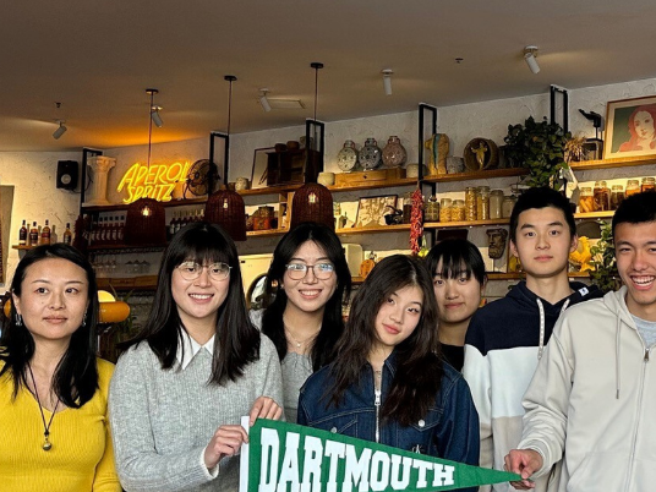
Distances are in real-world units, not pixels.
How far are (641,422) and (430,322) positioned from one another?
641 millimetres

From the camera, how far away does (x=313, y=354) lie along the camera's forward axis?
309cm

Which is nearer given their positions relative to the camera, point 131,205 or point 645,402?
point 645,402

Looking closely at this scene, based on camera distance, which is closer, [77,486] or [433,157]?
[77,486]

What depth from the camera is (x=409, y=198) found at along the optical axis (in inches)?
371

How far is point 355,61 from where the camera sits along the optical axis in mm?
7809

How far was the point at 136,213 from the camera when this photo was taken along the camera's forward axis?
399 inches

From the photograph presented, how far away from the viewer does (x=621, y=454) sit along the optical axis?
8.60ft

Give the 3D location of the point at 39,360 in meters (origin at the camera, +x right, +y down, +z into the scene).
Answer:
(-0.77, 0.30, 2.83)

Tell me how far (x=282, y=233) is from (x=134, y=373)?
7627mm

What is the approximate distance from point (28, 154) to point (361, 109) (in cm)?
497

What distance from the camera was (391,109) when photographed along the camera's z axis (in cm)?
956

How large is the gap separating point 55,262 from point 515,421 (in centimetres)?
143

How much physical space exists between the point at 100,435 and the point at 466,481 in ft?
3.25

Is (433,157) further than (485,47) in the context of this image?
Yes

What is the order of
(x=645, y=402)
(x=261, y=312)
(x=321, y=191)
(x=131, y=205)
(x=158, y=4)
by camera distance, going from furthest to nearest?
(x=131, y=205)
(x=321, y=191)
(x=158, y=4)
(x=261, y=312)
(x=645, y=402)

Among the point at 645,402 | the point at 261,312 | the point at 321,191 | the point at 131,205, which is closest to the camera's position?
the point at 645,402

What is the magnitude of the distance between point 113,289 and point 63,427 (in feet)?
30.1

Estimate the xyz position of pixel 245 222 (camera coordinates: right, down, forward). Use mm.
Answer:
(-782, -242, 9811)

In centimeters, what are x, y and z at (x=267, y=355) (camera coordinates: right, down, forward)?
(-16, 31, 286)

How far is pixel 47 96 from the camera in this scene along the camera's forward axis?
31.3 ft

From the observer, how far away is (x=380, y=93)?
8880 mm

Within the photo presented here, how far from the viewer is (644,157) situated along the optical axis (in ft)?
25.5
